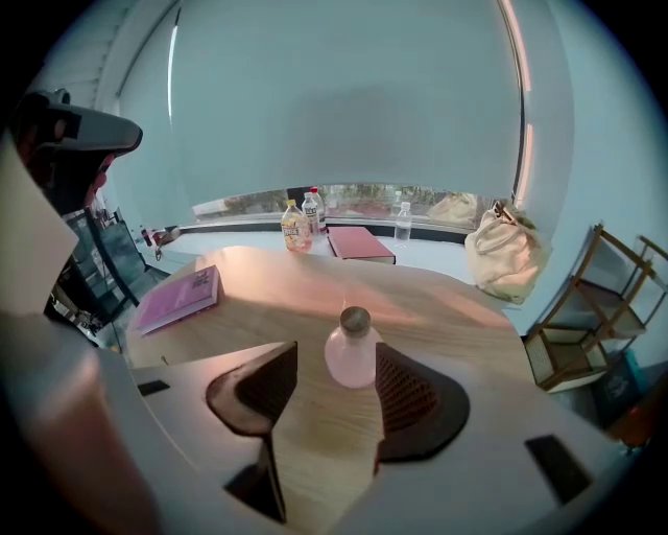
<question>In terms of distance from the camera, does the spot at (434, 294) exceed the spot at (195, 201)?</question>
<answer>no</answer>
<question>In terms of distance from the camera, does the spot at (444, 312) exceed the spot at (308, 274)?</question>
<answer>no</answer>
<question>In terms of distance from the camera, does the spot at (281, 125) exceed the spot at (220, 164)?</question>
<answer>no</answer>
<question>Give me the range from the camera to the spot at (436, 212). Answer in centimeters.</question>
<answer>75.8 centimeters</answer>
<question>Distance from the spot at (281, 125) to the spot at (220, 164), in centimeters?</question>
<answer>39.7 centimeters</answer>
<question>Find the distance between the spot at (308, 274) and the spot at (436, 212). Answer in centimeters.</question>
<answer>78.9 centimeters</answer>
<question>Checking: how far is the spot at (434, 294) from the spot at (195, 201), in centimeters?</question>
<answer>130.7 centimeters</answer>
